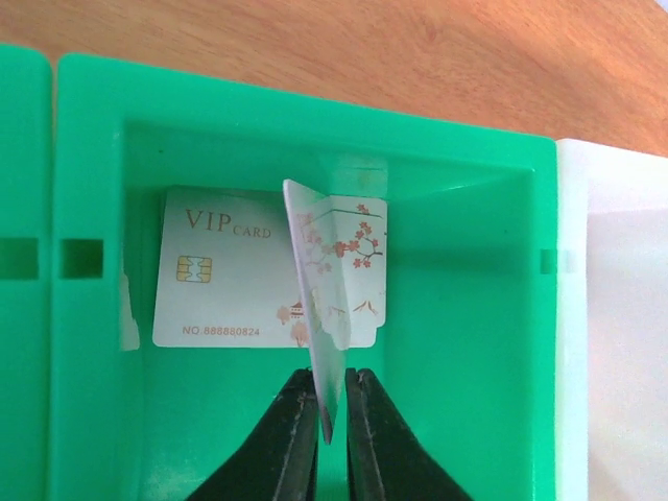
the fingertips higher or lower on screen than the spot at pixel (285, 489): higher
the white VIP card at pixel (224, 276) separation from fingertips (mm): 68
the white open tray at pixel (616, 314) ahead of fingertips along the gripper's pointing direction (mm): 101
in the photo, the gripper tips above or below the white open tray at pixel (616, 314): below
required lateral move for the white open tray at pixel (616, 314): right
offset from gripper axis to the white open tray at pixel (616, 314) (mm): 143 right and 48 down
